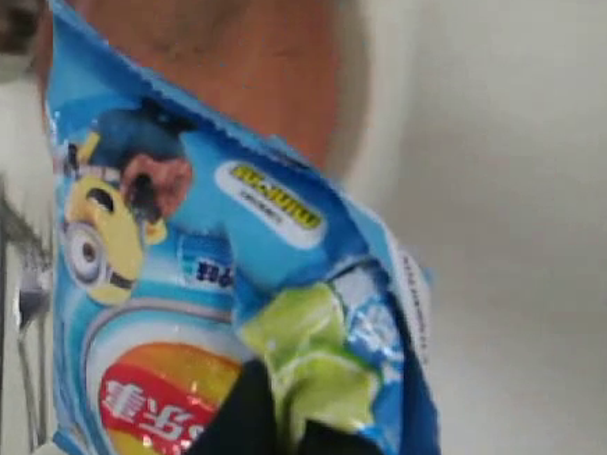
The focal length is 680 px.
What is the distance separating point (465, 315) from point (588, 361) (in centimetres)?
3.8

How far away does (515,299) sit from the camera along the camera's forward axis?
221 mm

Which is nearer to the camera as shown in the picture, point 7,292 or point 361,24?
point 361,24

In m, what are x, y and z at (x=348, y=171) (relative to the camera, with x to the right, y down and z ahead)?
(0.016, -0.020, 0.246)

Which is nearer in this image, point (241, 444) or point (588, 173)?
point (241, 444)

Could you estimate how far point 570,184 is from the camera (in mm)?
211

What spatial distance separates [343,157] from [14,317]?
0.200 m

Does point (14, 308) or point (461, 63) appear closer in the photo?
point (461, 63)

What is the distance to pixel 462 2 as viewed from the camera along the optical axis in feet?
0.729

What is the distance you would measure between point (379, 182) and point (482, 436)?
0.298 feet

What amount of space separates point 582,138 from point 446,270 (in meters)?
0.058

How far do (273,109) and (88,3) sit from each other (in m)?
0.103

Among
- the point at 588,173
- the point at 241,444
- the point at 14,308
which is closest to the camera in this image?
the point at 241,444

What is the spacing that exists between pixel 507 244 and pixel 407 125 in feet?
0.167

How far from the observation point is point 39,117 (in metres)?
0.323

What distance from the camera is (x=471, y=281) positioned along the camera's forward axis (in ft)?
0.747

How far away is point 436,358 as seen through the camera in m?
0.235

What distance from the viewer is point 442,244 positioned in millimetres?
231

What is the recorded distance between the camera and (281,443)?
0.319 ft

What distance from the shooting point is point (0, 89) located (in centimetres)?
33.6

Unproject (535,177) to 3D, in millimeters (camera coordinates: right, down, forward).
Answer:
(71, -15, 216)

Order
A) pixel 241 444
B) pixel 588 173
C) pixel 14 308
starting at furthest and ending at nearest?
pixel 14 308 → pixel 588 173 → pixel 241 444

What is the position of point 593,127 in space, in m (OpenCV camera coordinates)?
(0.084, -0.029, 0.207)
